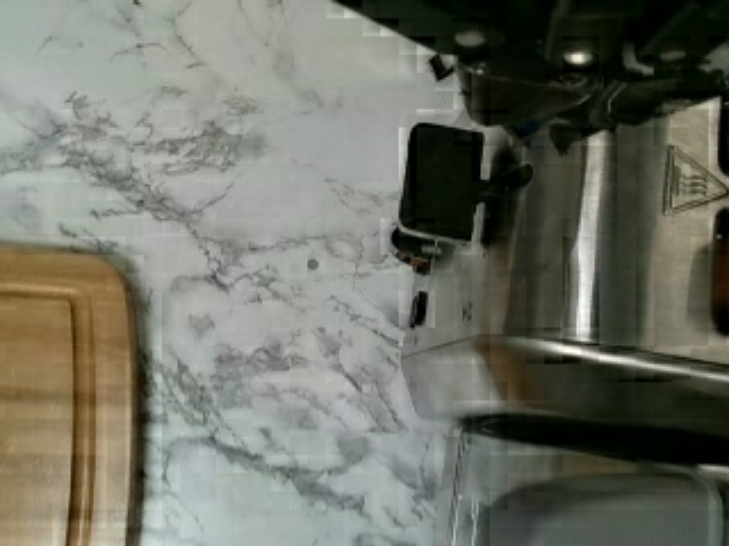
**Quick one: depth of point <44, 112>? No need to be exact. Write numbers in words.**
fifteen inches

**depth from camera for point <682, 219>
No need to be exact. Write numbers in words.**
eight inches

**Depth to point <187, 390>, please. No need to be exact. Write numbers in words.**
fourteen inches

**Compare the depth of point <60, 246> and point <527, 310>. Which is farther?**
point <60, 246>

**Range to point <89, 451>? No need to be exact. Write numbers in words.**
thirteen inches

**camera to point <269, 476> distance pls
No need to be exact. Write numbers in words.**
fourteen inches

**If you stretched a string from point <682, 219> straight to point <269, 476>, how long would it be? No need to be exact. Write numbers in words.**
ten inches

